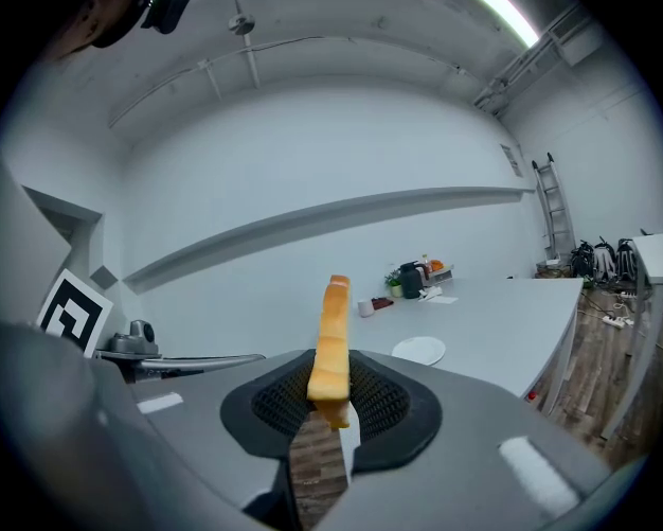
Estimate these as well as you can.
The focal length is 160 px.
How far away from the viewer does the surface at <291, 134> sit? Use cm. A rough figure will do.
99
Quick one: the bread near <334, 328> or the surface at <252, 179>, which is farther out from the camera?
surface at <252, 179>
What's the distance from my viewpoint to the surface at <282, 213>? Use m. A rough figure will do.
0.95
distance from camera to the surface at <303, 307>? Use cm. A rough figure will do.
106
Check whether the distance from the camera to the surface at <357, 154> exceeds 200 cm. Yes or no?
no
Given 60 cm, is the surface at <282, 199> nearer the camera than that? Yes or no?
no
